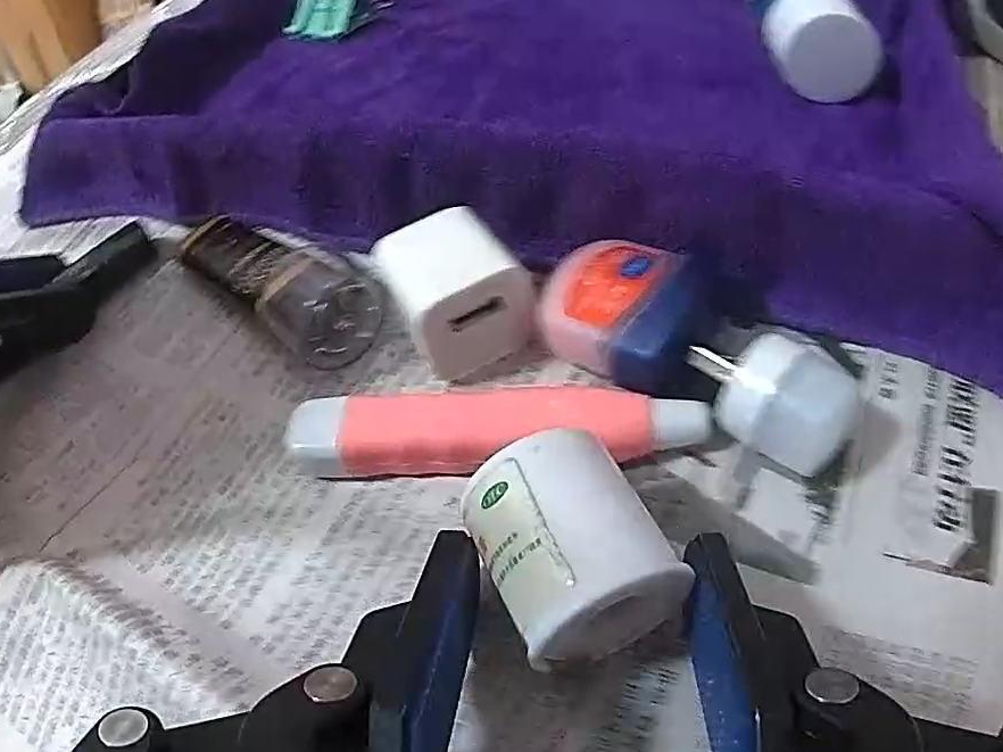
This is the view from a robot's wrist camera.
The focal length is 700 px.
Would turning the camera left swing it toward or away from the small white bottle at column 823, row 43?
Away from
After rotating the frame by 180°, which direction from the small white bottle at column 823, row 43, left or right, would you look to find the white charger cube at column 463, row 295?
Right
